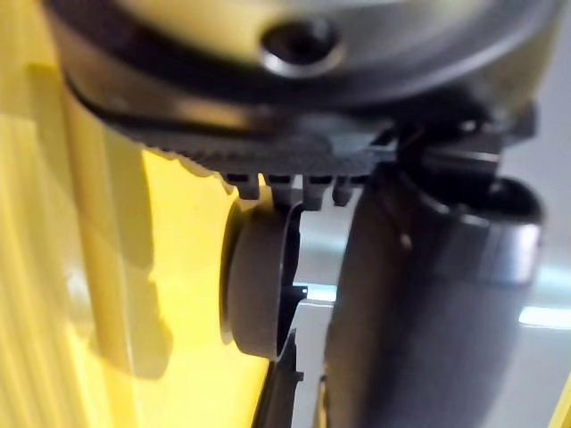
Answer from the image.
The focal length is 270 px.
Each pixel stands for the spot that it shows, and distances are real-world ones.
point column 154, row 258 distance from point column 256, row 177 - 5.2 centimeters
camera depth of point column 177, row 223 - 11.7 centimeters
point column 154, row 258 distance to camera - 10.4 centimeters
